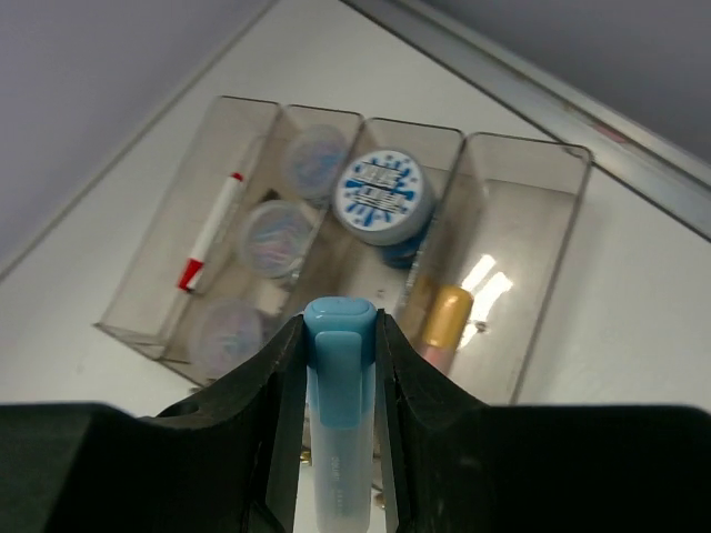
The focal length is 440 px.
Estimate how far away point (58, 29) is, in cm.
42.9
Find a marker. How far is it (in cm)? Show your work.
Pixel: (233, 183)
Opposite edges: (183, 289), (236, 173)
Size in the image = √((236 - 183)² + (289 - 173)²) = 128 px
Physical size ≈ 12.1 cm
Depth = focal length · physical size / size in the image = 440 · 12.1 / 128 = 41.6 cm
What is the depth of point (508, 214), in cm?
32.2
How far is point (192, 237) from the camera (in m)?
0.42
